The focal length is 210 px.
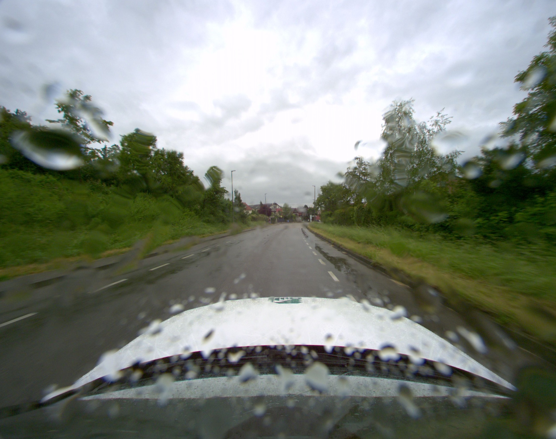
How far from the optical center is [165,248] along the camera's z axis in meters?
10.2

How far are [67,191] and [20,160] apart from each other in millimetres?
5986

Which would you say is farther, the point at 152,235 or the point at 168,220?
the point at 168,220

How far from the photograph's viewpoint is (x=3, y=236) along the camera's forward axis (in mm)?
7313

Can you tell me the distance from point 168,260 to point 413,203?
49.3ft

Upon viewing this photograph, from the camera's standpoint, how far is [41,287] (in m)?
4.80

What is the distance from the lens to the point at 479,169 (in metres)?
7.78

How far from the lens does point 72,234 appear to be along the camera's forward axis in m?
8.97

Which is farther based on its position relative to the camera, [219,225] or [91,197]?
[219,225]

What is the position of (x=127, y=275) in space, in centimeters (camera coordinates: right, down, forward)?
(-436, 161, 587)

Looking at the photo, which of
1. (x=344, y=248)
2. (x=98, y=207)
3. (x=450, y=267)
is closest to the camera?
(x=450, y=267)

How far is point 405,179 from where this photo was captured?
1410 cm

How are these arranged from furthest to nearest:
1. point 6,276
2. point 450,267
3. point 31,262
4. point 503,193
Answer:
point 503,193, point 31,262, point 6,276, point 450,267

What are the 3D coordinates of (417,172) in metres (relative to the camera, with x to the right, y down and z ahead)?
(8.98, -3.00, 13.80)

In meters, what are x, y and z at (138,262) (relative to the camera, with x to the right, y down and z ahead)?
(-5.33, 1.61, 7.74)

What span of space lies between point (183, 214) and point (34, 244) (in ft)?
50.9

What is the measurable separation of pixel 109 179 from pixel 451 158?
3173 centimetres

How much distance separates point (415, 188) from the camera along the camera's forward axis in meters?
13.7

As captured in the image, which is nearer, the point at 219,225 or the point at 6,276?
the point at 6,276

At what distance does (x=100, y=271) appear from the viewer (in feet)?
21.0

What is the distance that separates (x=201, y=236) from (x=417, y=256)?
605 inches

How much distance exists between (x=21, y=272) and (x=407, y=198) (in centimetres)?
1826

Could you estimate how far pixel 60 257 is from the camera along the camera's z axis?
24.1ft
